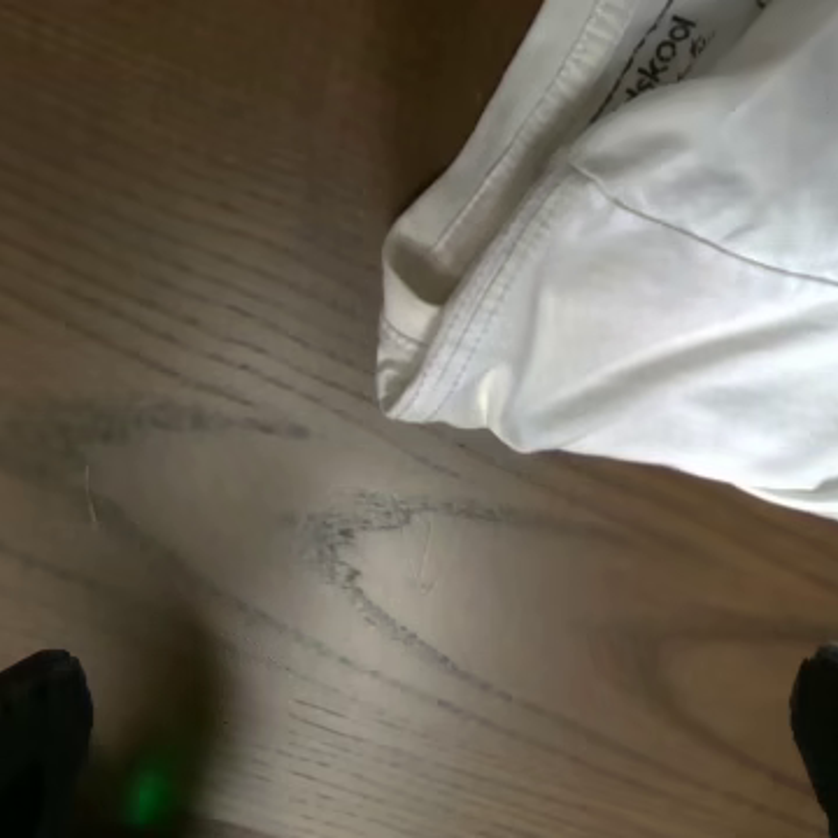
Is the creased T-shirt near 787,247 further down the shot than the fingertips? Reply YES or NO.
NO.
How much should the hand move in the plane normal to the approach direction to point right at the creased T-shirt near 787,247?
It's 0.092 m to the right and 0.025 m up in the gripper's frame.
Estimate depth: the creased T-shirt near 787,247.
0.198 m from the camera.
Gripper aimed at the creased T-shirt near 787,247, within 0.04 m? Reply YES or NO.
NO
